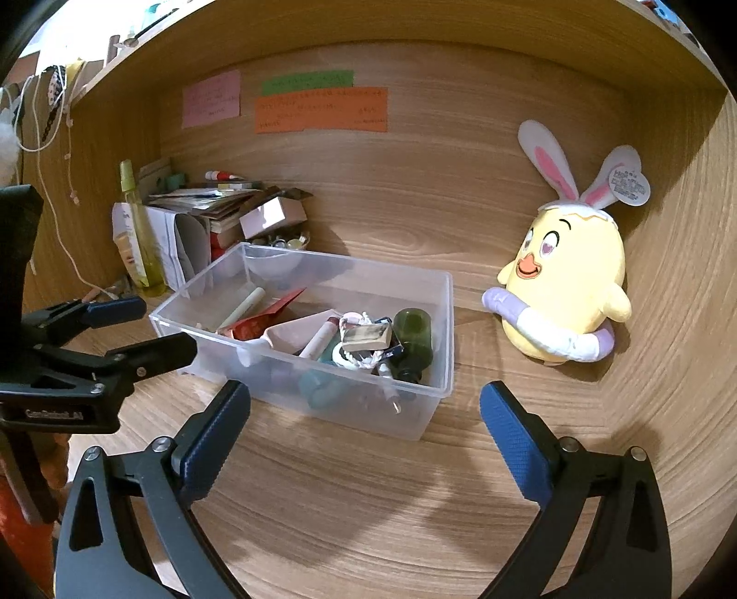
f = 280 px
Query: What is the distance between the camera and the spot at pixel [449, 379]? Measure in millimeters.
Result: Measured from the camera, the spot at pixel [449, 379] is 176 mm away.
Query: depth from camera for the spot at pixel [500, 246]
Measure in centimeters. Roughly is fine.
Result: The spot at pixel [500, 246] lies at roughly 36 cm from the camera.
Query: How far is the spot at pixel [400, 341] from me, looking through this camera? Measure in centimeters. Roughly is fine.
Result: The spot at pixel [400, 341] lies at roughly 25 cm from the camera.
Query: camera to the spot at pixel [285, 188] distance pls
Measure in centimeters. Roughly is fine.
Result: In camera coordinates, the spot at pixel [285, 188] has a depth of 41 cm.
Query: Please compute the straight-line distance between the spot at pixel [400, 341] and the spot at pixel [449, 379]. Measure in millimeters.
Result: The spot at pixel [400, 341] and the spot at pixel [449, 379] are 82 mm apart.
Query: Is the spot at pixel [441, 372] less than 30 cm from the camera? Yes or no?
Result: Yes.
